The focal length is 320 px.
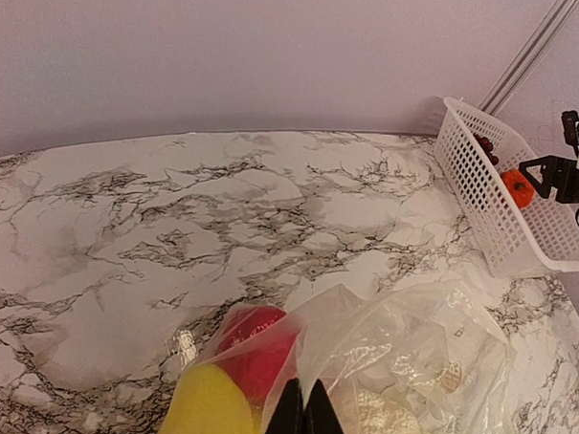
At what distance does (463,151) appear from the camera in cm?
45.7

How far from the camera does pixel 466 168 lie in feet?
1.496

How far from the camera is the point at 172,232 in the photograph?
29.8 cm

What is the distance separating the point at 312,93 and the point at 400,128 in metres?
0.219

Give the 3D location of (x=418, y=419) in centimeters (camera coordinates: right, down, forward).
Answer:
(11.7, 18.5, 23.9)

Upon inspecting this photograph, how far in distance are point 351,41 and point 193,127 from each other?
0.789 ft

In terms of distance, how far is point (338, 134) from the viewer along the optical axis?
0.489 meters

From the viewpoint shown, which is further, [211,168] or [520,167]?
[520,167]

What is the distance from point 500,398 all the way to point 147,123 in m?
0.551

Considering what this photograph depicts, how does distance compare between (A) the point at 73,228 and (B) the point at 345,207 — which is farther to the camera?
(B) the point at 345,207

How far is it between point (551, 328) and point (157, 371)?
57.2cm

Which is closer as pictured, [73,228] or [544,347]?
[73,228]

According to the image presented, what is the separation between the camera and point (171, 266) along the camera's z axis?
0.278m

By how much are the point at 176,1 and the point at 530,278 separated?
0.651m

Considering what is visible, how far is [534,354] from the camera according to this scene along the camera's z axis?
34.7 centimetres

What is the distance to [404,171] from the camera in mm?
489

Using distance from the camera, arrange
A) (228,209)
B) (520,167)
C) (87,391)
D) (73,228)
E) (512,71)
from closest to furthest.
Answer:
(87,391)
(73,228)
(228,209)
(520,167)
(512,71)

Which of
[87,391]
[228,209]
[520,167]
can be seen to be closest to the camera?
[87,391]

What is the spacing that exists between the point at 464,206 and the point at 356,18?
0.332 meters

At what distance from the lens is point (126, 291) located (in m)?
0.250

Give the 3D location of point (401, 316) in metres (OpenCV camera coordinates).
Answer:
(0.117, 0.105, 0.314)

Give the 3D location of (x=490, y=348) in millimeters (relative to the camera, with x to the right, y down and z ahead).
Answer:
(248, 163, 324)

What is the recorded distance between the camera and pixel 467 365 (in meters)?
0.297
